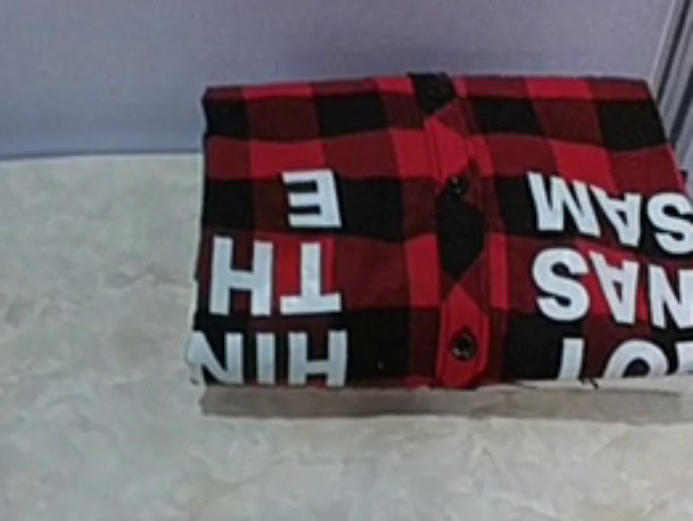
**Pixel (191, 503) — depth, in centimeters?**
40.3 cm

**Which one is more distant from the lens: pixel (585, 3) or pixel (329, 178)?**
pixel (585, 3)

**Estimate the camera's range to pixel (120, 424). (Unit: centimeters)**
43.1 cm

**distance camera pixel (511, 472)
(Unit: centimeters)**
43.4 cm

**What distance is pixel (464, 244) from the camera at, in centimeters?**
43.9 cm

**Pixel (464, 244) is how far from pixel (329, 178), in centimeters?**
7.6 cm

